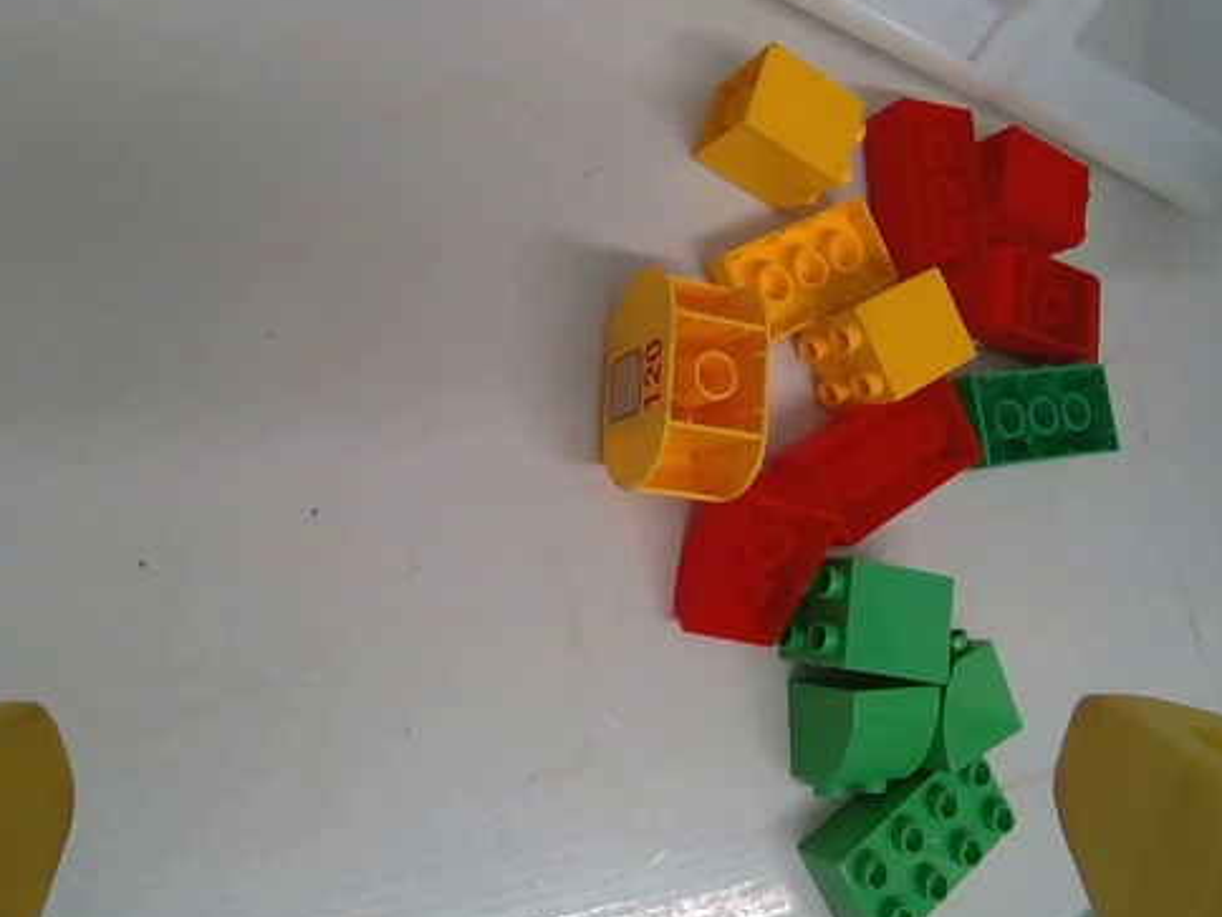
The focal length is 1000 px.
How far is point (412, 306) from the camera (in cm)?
28.1
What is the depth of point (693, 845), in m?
0.286
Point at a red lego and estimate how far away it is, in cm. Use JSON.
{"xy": [758, 546], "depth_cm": 28.6}
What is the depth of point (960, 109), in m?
0.346
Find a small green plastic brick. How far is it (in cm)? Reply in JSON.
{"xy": [900, 850], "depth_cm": 28.8}
